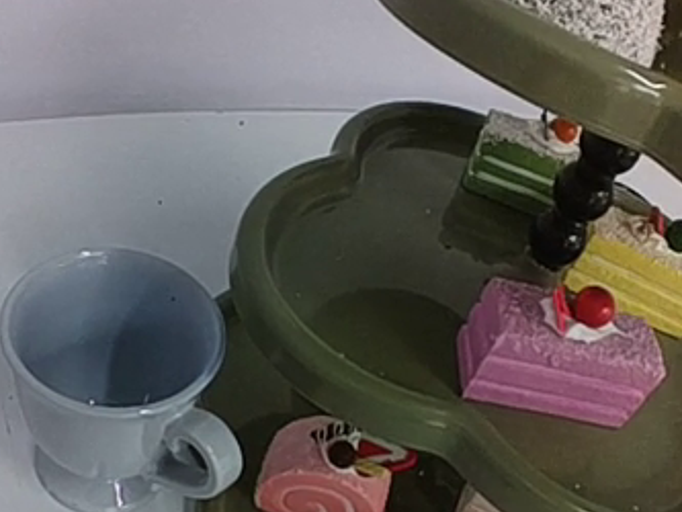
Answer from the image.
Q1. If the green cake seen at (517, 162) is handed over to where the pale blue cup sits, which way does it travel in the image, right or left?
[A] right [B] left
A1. [B]

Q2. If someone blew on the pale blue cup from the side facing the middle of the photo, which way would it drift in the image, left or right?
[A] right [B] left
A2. [B]

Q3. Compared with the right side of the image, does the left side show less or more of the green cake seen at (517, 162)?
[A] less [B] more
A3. [A]

